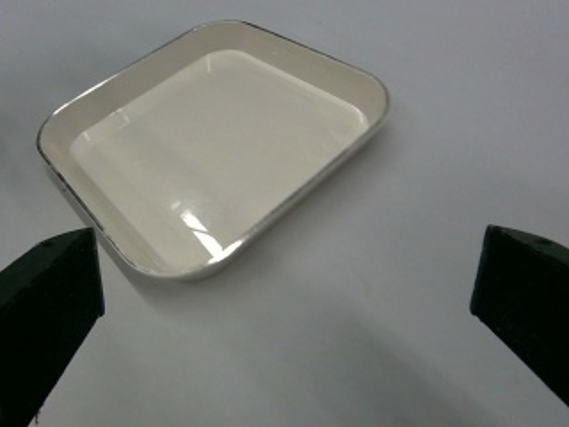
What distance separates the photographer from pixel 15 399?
0.057 metres

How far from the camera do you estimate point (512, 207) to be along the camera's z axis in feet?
0.559

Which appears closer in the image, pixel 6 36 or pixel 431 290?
pixel 431 290

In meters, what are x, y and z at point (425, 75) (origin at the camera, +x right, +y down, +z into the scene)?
(0.080, -0.079, 0.228)

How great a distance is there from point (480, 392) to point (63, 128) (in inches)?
9.20

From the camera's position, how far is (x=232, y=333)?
14.6cm

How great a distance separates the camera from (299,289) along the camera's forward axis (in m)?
0.155

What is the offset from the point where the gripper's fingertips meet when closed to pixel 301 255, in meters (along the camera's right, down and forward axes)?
(0.008, 0.011, 0.051)

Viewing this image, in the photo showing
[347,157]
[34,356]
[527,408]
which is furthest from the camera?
[347,157]

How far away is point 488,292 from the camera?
0.291ft

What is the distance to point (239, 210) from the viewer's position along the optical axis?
17.7 centimetres

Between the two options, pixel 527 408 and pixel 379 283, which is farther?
pixel 379 283

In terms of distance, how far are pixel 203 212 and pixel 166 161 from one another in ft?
0.145

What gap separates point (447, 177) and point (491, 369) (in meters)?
0.084

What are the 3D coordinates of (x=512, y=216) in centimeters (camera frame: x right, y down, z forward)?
(9.4, 0.1, 16.8)

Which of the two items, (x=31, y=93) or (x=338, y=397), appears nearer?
(x=338, y=397)

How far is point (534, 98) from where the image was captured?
209mm

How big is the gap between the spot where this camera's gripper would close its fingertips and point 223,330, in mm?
56

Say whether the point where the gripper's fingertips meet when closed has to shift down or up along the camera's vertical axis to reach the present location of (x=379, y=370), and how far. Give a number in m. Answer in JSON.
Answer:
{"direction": "down", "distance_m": 0.047}

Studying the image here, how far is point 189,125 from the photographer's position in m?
0.218

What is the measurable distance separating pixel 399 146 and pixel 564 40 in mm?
128

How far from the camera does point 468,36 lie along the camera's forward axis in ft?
0.809

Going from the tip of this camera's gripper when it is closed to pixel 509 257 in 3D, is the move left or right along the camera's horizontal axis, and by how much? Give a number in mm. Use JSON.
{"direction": "right", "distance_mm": 47}

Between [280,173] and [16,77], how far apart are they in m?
0.234

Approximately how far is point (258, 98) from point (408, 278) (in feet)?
0.435

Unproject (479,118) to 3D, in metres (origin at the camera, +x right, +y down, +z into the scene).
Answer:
(0.098, -0.048, 0.204)

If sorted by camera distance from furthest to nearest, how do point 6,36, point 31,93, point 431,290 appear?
point 6,36 > point 31,93 > point 431,290
